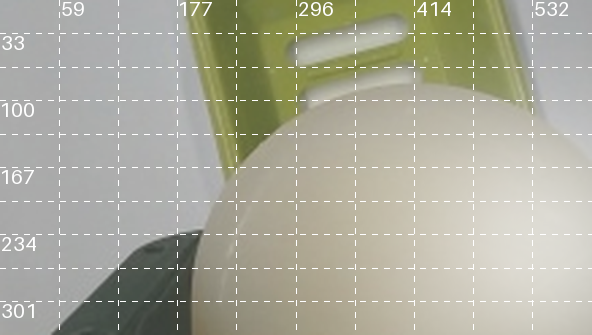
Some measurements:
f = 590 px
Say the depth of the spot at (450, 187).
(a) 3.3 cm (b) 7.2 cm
b
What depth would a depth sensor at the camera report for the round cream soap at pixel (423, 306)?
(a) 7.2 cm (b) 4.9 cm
a
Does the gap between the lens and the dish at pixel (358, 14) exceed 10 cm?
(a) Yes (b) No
a
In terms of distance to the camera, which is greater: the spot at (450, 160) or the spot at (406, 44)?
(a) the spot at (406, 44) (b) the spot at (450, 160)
a
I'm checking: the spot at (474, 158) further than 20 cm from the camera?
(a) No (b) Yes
a
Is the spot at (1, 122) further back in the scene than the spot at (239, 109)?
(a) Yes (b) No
a
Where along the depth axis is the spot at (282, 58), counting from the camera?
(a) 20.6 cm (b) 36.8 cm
a
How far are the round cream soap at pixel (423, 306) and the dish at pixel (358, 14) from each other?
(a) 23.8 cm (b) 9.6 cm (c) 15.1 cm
c
